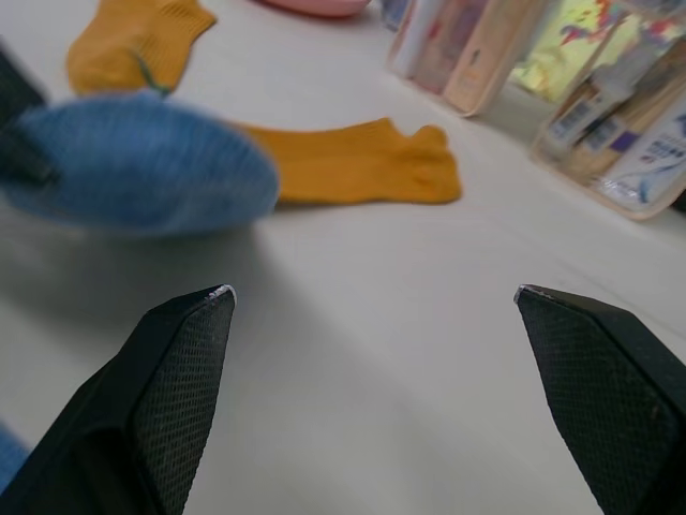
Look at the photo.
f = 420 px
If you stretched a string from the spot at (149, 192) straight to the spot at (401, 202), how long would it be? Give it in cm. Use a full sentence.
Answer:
The segment joining the spot at (149, 192) and the spot at (401, 202) has a length of 19.2 cm.
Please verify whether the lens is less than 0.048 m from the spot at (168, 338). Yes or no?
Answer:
No.
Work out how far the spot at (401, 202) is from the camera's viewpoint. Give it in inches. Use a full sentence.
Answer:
Relative to the camera, the spot at (401, 202) sits at a depth of 10.8 in.
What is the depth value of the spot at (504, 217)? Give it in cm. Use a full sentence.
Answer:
Looking through the camera, the spot at (504, 217) is about 29.6 cm away.
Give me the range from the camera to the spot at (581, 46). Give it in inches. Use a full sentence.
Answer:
The range from the camera to the spot at (581, 46) is 17.7 in.
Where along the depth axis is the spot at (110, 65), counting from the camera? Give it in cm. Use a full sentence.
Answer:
The spot at (110, 65) is at a depth of 27.2 cm.
